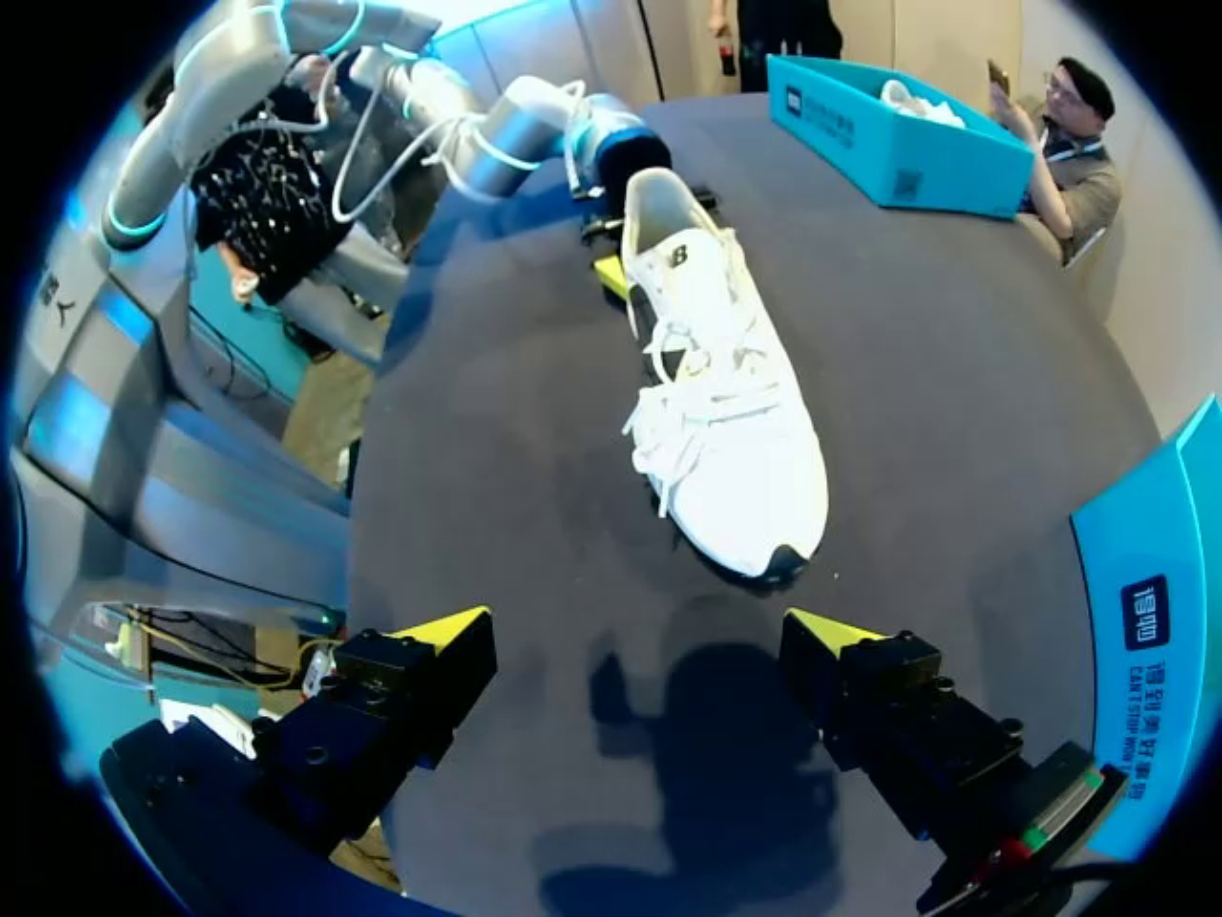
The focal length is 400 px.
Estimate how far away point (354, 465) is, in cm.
88.6
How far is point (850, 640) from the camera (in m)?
0.09
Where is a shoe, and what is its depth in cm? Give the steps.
Location: (728, 453)
Edges: (638, 401), (784, 350)
Span in pixels = sqrt((784 - 638)^2 + (401 - 350)^2) = 155 px
Physical span ≈ 8.6 cm
Depth = focal length * physical span / span in pixels = 400 * 8.6 / 155 = 22.2 cm
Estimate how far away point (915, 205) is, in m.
0.34
